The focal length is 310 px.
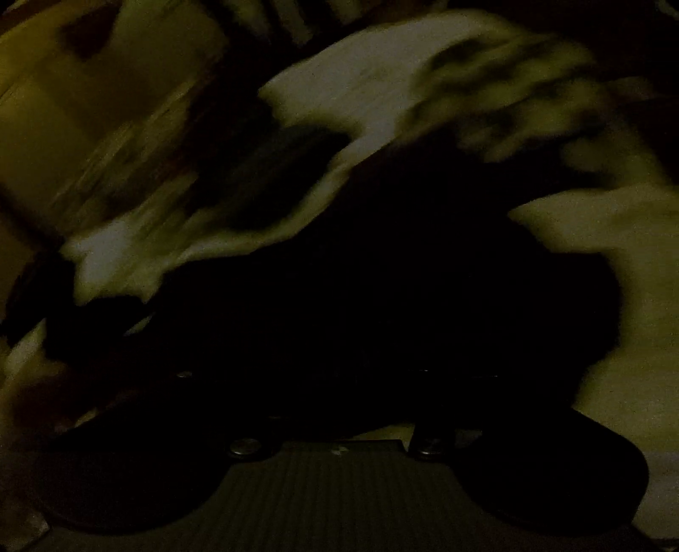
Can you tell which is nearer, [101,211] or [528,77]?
[528,77]

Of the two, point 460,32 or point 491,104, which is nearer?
point 491,104

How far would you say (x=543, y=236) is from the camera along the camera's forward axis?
0.221m

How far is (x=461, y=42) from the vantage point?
0.319 meters

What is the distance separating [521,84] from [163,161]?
71.8 cm

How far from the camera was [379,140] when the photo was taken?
0.459m

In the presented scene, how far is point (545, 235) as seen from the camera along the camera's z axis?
0.220m

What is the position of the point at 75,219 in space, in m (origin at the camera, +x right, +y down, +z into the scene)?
(-0.636, -0.153, 0.561)

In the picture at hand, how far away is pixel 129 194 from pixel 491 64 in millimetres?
733

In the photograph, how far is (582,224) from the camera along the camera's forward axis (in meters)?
0.201

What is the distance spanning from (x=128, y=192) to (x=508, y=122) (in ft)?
2.388

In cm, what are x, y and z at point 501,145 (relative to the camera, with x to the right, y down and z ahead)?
(16.0, -13.5, 26.2)

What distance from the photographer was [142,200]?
0.600m

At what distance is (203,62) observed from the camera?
1634 mm

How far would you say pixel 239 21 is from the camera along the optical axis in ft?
4.613

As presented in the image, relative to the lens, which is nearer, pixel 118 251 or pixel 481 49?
pixel 481 49

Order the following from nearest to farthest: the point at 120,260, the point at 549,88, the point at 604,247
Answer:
the point at 604,247, the point at 549,88, the point at 120,260

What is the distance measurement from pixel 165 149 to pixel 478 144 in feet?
2.238

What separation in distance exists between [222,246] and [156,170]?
323mm

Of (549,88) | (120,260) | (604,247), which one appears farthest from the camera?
(120,260)

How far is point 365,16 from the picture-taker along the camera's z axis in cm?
133.2

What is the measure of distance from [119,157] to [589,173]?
0.860 metres

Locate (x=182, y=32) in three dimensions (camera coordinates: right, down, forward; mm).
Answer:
(-1058, -1701, 1457)
